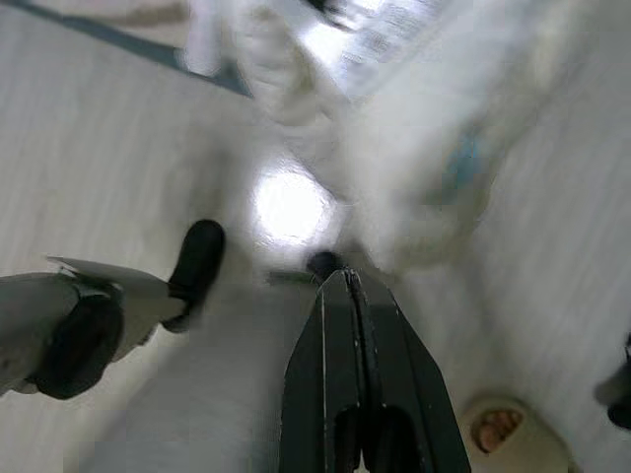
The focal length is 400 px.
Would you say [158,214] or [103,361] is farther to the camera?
[158,214]

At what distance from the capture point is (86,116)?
2.238 feet

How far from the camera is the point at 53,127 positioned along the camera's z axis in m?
0.692

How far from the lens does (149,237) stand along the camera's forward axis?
68.3 cm

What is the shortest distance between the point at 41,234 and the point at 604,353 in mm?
954

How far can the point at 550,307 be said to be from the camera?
0.628 m

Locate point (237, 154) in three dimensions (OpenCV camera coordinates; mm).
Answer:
(-131, -126, 653)

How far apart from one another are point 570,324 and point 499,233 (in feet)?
0.586

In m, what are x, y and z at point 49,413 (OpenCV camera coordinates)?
(-0.477, 0.324, 0.711)

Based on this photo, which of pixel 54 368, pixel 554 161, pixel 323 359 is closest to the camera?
pixel 323 359

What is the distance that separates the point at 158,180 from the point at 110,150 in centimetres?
9.9

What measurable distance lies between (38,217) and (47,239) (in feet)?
0.141

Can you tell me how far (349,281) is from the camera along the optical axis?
0.100m

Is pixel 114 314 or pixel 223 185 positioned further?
pixel 223 185

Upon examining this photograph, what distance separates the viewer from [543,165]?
63.7 cm

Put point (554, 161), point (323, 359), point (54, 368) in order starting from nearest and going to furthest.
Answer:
point (323, 359) → point (54, 368) → point (554, 161)

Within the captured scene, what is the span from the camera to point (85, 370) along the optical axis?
0.318 m

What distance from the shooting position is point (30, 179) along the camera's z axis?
0.701m

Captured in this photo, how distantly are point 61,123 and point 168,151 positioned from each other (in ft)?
0.666

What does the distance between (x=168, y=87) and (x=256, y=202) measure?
0.244m

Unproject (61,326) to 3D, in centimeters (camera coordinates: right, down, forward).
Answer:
(-19.6, 7.3, 30.5)

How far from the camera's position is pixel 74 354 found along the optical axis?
1.007 feet
